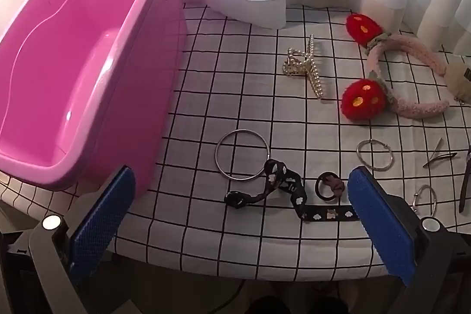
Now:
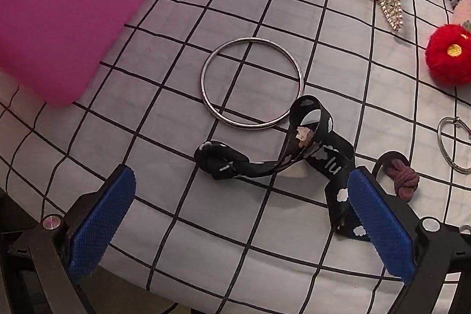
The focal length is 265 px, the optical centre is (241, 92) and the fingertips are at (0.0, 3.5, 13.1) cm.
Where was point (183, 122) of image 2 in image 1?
[213, 185]
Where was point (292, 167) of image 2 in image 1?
[272, 193]
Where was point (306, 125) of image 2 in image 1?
[273, 173]
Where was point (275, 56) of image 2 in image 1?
[251, 136]
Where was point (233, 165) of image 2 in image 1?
[243, 200]
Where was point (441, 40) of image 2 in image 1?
[348, 97]
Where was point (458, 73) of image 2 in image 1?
[366, 112]
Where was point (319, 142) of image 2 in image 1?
[281, 179]
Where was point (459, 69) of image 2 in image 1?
[365, 110]
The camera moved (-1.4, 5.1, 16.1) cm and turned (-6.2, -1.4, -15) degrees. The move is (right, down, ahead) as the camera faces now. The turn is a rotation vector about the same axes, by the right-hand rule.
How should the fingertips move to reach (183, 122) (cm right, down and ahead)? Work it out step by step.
In image 1: (213, 185)
Lens distortion: too large to triangulate
Depth by eye ≈ 17.0 cm
Right of the camera = (x - centre x) * depth / focal length = (183 - 241) * 17.0 / 265 = -3.7 cm
Down from the camera = (y - centre y) * depth / focal length = (122 - 92) * 17.0 / 265 = 1.9 cm
From the fingertips = (right, down, depth) - fingertips = (-3.7, 1.9, 17.0) - (0.0, 3.5, 13.1) = (-3.7, -1.6, 3.9) cm
Would the fingertips close on that exact spot? no
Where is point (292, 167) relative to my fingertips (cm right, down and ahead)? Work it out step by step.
In image 1: (272, 193)
Lens distortion: small
Without the rotation = (272, 193) rotated by (6.2, 1.4, 15) degrees = (255, 167)
Shift in x = 255 - 292 = -37 px
Pixels from centre = 255 - 241 = 14 px
Depth = (focal length * move right - pixels from centre * move ahead) / shift = (265 * (-1.4) - 14 * 16.1) / (-37) = (-371 - 225.4) / (-37) = -596.4 / (-37) = 16.1 cm
Right of the camera ≈ 3.2 cm
Down from the camera ≈ 4.7 cm
From the fingertips = (right, down, depth) - fingertips = (3.2, 4.7, 16.1) - (0.0, 3.5, 13.1) = (3.2, 1.2, 3.0) cm
Would the fingertips close on that exact spot? no
